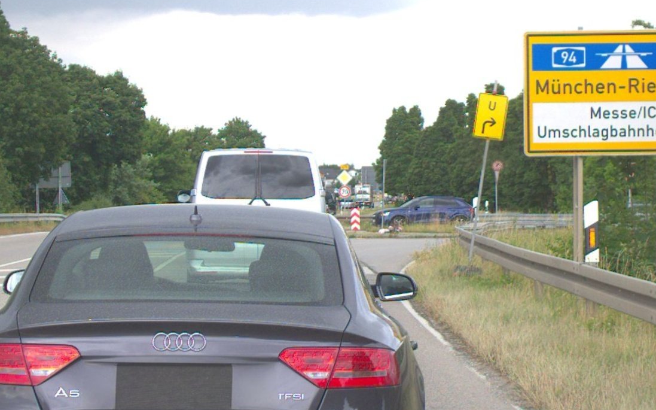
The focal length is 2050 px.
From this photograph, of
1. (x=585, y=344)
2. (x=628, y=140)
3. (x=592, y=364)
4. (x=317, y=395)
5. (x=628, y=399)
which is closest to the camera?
(x=317, y=395)

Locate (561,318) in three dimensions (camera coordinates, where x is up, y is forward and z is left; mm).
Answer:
(-1026, 18795, -2136)

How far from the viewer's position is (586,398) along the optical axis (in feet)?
42.9

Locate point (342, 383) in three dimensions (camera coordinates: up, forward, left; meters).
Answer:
(-0.61, 7.04, -0.05)

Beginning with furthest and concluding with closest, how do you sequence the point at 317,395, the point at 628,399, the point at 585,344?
the point at 585,344 > the point at 628,399 > the point at 317,395

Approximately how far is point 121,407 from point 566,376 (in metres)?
7.67

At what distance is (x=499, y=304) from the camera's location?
22.6 meters

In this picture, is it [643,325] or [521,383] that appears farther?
[643,325]

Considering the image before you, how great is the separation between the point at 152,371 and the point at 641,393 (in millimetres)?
6302

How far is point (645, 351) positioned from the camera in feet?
50.2

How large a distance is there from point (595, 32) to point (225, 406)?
60.4 ft

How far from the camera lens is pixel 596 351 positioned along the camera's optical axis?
1567 cm

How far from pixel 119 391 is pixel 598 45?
18.4m

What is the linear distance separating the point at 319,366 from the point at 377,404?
256mm

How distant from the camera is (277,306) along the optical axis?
23.6ft

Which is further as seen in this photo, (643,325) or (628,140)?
(628,140)

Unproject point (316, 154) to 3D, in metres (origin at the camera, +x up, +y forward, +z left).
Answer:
(0.64, 26.10, 0.15)

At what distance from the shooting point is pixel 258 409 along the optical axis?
7.09m

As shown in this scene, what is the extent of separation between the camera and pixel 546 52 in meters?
24.8

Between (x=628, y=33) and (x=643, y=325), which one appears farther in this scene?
(x=628, y=33)

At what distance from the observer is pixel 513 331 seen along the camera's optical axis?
60.9ft

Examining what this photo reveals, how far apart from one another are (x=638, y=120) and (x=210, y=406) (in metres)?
18.4

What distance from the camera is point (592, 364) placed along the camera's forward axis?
14788 mm
